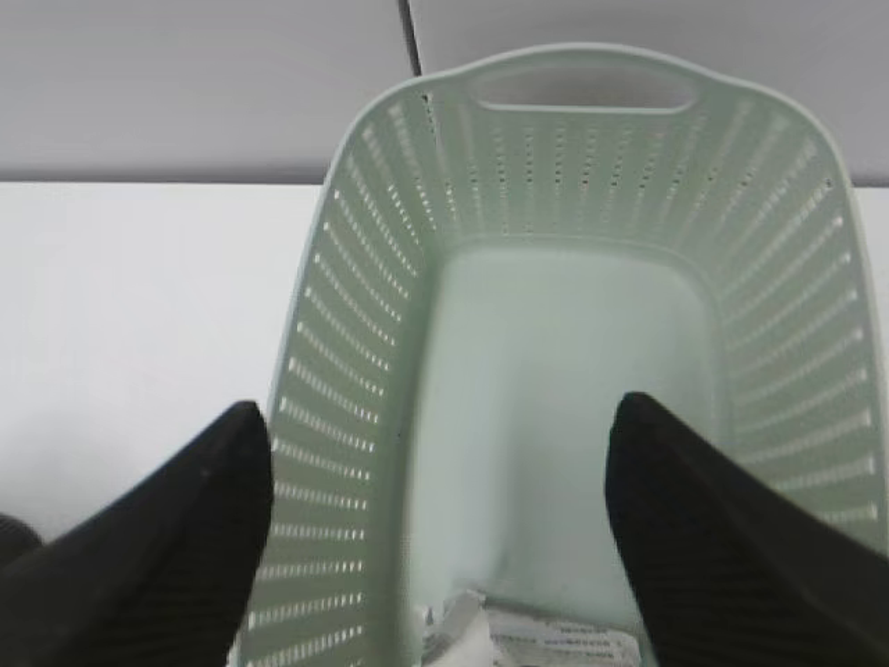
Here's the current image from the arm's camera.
Query: Is the basket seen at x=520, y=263 at a distance of less than 35 cm from the tips of the gripper fingers?
Result: Yes
